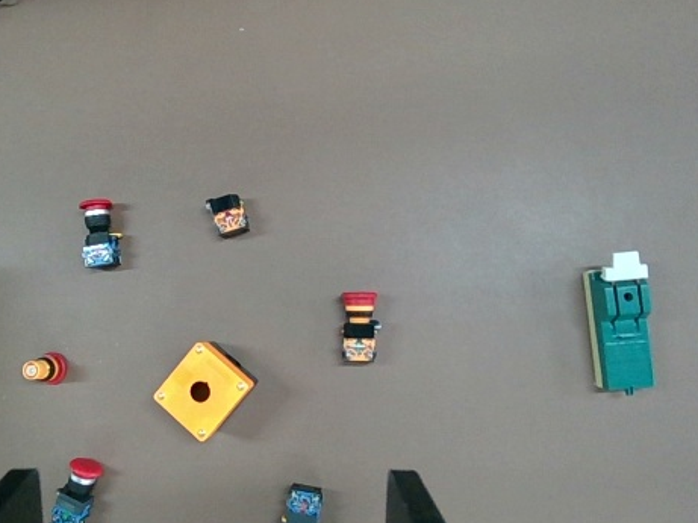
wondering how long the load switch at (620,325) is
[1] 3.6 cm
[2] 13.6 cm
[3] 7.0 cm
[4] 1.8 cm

2

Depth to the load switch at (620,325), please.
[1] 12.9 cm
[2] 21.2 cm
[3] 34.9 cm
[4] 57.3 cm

4

